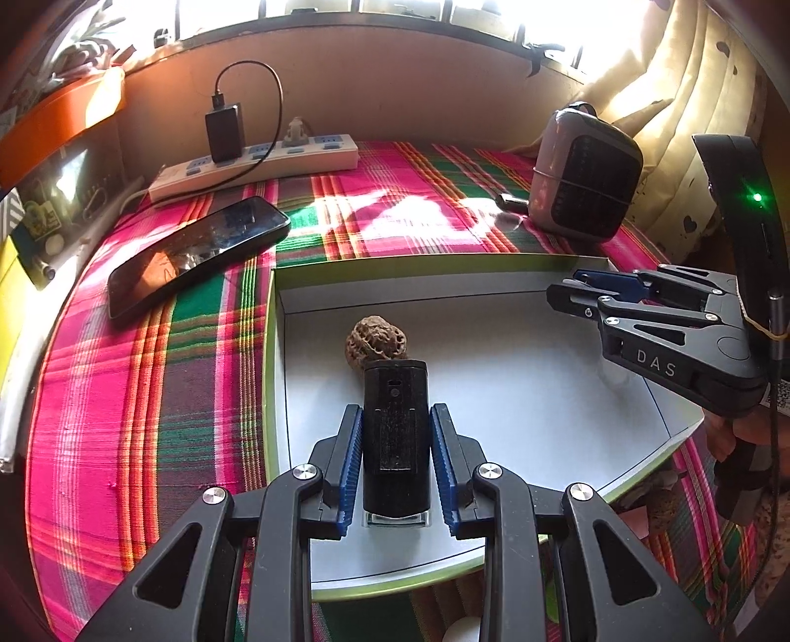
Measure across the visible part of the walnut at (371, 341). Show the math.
True size ≈ 2.9 cm
Endpoints: (345, 348), (403, 333)
Size in pixels = √((403 - 345)² + (348 - 333)²) = 60 px
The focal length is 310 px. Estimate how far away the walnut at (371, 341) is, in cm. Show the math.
Depth = focal length × true size / size in pixels = 310 × 2.9 / 60 = 15.0 cm
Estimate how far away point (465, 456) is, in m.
0.085
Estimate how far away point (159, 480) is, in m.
0.104
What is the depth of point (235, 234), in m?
0.201
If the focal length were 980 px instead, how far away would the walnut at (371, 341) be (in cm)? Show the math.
Depth = focal length × true size / size in pixels = 980 × 2.9 / 60 = 47.4 cm
